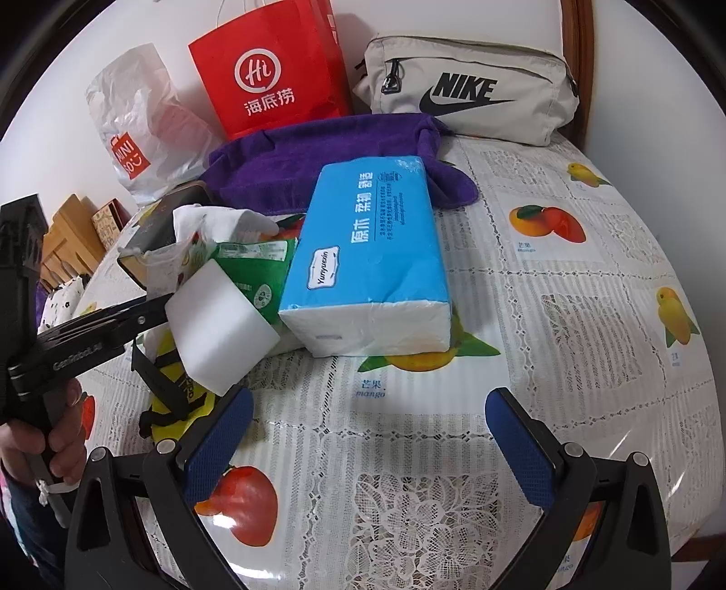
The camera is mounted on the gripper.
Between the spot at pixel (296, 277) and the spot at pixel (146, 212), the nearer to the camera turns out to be the spot at pixel (296, 277).
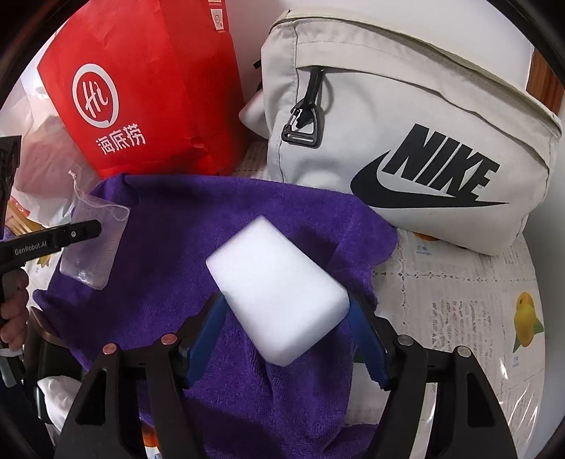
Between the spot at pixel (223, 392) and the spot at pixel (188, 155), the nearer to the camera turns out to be the spot at pixel (223, 392).
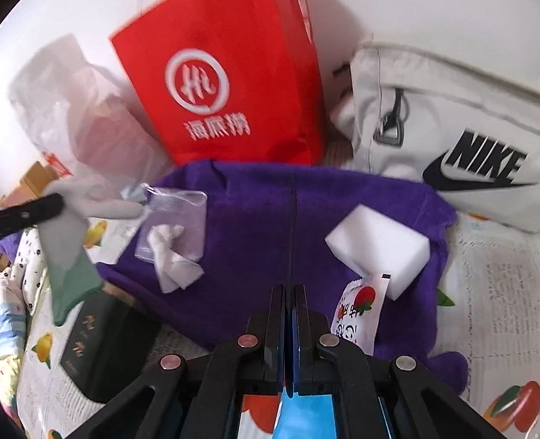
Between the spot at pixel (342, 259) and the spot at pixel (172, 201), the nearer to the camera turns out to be the spot at pixel (342, 259).
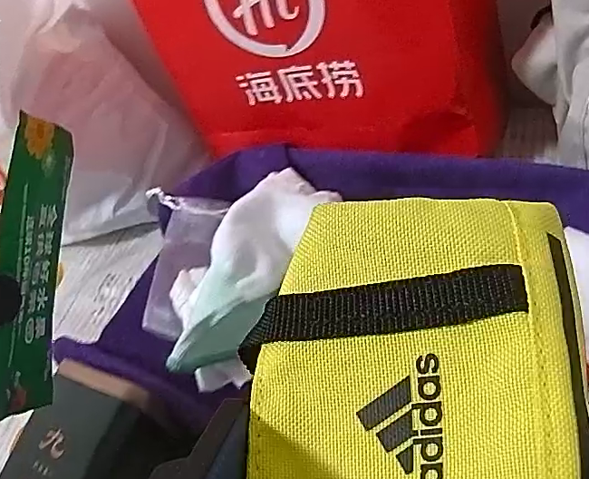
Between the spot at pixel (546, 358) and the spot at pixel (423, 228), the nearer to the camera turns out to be the spot at pixel (546, 358).
